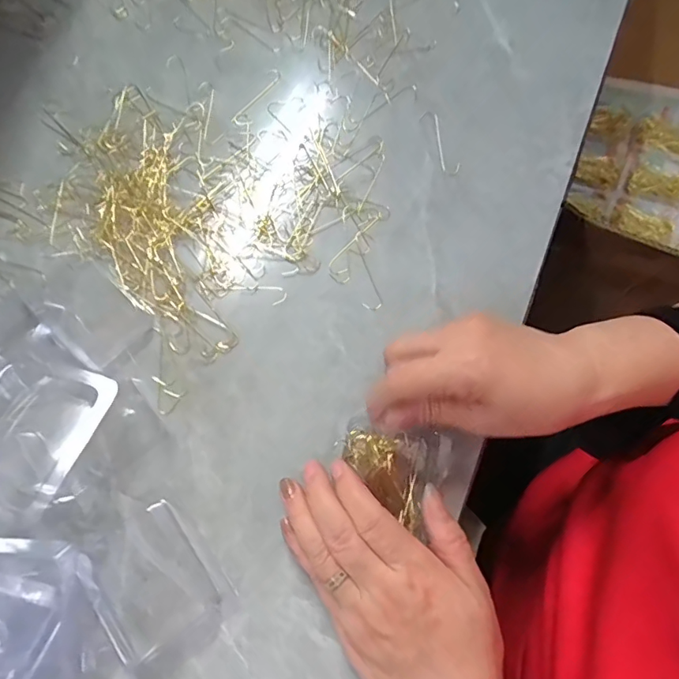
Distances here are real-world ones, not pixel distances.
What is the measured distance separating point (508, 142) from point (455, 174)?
0.215 ft

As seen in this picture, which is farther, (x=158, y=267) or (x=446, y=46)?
(x=446, y=46)

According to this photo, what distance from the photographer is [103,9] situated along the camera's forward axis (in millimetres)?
447

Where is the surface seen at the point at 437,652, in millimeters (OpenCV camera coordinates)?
(49, 159, 246)

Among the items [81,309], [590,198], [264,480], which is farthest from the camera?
[590,198]

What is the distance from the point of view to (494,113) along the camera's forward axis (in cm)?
40.5

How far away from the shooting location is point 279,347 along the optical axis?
340 mm

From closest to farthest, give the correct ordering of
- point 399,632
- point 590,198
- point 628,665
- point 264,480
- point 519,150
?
point 628,665
point 399,632
point 264,480
point 519,150
point 590,198

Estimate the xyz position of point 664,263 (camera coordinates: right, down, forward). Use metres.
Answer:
(0.302, -0.071, 0.451)

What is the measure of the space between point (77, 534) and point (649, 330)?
36.7 cm

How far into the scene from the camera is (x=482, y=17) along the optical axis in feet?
1.428

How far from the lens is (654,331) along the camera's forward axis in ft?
0.929

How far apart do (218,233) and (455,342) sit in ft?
0.663

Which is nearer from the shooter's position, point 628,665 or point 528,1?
point 628,665

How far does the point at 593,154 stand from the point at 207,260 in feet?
1.884

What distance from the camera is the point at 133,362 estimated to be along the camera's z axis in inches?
13.29

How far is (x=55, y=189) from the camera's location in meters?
0.383

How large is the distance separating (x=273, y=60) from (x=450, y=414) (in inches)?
13.57

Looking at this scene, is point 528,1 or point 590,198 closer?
point 528,1

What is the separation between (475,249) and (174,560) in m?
0.292

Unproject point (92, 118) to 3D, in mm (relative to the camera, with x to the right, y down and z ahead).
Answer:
(-205, -184, 404)

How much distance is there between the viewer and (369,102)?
405mm

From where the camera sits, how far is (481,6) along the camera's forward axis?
439mm
